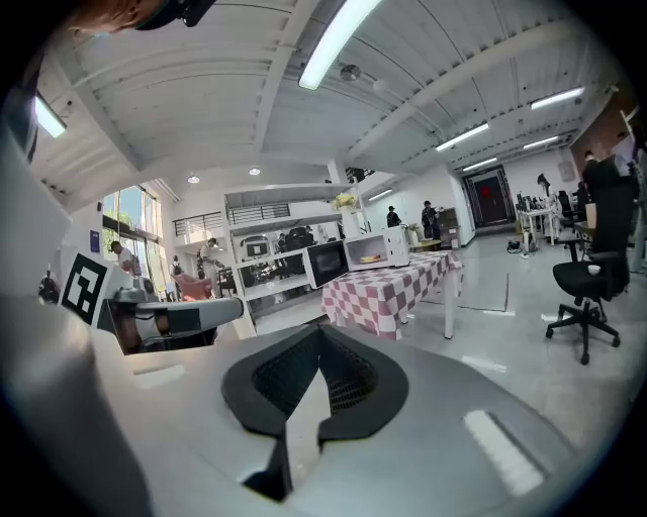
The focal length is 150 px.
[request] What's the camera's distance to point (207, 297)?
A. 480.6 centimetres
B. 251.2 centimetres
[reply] B.
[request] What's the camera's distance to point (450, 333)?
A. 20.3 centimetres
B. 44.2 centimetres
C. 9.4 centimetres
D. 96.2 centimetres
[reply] D.
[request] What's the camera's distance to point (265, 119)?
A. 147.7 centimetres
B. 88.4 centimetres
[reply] A.
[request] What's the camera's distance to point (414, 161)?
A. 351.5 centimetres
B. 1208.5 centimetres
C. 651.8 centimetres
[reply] A.
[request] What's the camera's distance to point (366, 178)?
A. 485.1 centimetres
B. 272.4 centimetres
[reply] A.
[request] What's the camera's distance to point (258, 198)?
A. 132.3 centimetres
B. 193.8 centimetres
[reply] B.
